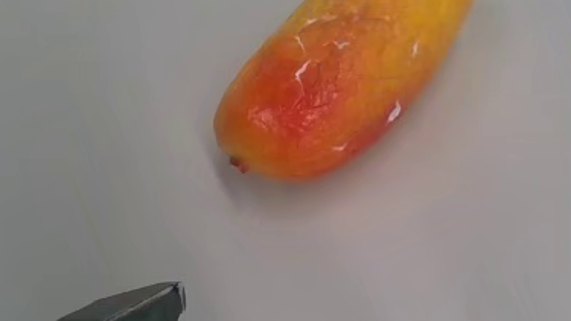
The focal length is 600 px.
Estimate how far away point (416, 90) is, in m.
0.22
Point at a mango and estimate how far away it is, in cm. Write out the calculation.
Position in the image: (350, 60)
Edge pixels: (294, 11), (401, 113)
Size in pixels = sqrt((401 - 294)^2 + (113 - 11)^2) = 148 px
Physical size ≈ 5.3 cm
Distance from the camera = focal length * physical size / size in pixels = 600 * 5.3 / 148 = 21.5 cm
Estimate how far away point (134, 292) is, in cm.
9.6
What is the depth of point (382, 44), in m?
0.21
